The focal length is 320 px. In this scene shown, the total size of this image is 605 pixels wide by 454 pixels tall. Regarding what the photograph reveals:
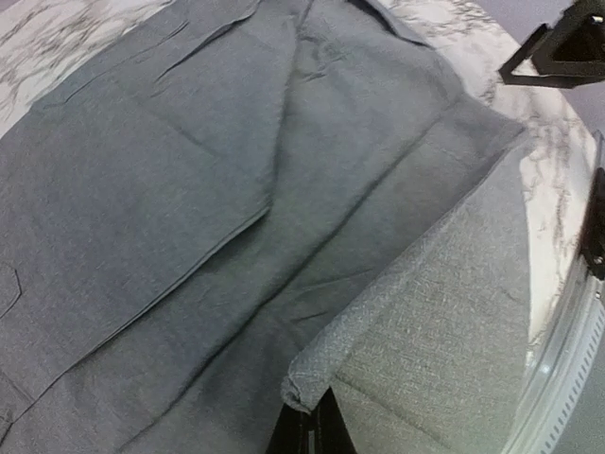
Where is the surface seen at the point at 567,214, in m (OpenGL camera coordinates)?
(0.323, 0.024, -0.307)

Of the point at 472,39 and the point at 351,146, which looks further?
the point at 472,39

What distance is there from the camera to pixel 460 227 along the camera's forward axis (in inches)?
8.93

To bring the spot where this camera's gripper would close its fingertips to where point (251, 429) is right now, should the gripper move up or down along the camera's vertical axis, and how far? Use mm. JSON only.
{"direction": "down", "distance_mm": 74}

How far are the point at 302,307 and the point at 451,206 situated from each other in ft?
0.506

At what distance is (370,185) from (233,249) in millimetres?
111

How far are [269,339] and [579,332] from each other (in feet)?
1.187

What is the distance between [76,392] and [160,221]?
0.133 meters

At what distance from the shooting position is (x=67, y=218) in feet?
0.570

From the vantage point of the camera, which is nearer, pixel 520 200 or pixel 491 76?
pixel 520 200

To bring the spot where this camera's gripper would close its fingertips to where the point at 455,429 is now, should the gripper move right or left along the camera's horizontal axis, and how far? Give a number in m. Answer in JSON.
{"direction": "right", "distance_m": 0.105}

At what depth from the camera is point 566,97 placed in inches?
15.32

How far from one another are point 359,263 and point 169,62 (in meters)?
0.214

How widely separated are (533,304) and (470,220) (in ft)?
0.416

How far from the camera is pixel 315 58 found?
0.259 meters

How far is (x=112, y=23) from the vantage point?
0.740ft

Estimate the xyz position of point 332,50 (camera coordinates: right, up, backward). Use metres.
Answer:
(0.022, 0.169, -0.263)

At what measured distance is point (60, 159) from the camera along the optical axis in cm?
18.1

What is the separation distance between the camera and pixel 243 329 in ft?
0.631

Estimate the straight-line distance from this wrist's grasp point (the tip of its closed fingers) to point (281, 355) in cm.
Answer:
10.6

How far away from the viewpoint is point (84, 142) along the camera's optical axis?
187 mm

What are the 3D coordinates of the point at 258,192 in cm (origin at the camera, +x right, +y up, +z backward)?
(-3.3, 2.7, -20.9)

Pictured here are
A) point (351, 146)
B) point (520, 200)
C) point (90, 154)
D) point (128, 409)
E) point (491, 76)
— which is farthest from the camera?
point (491, 76)

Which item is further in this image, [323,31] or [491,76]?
[491,76]

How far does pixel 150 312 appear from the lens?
18.0 centimetres

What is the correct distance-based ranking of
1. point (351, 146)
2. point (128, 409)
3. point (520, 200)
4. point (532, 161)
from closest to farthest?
point (128, 409) < point (351, 146) < point (520, 200) < point (532, 161)

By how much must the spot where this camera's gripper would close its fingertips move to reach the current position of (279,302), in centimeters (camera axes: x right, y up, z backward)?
(-2.0, 0.9, -10.9)
